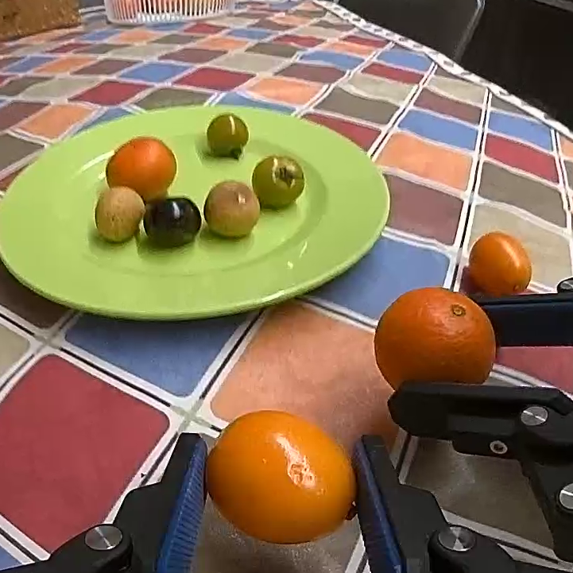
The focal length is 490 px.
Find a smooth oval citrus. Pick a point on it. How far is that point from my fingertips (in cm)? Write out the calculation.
Where the fingertips would meet: at (278, 451), depth: about 13.1 cm
Smooth oval citrus: at (280, 477), depth: about 10.8 cm
Forward = object depth - fingertip depth = 10.8 - 13.1 = -2.3 cm
Right of the fingertips: about 0.0 cm
Down from the fingertips: about 0.0 cm
Straight-line distance = sqrt(forward^2 + right^2 + down^2) = sqrt((-2.3)^2 + 0.0^2 + 0.0^2) = 2.3 cm
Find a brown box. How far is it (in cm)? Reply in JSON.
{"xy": [13, 12], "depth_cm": 66.6}
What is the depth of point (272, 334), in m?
0.210
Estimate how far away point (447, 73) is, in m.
0.543
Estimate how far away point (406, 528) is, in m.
0.085
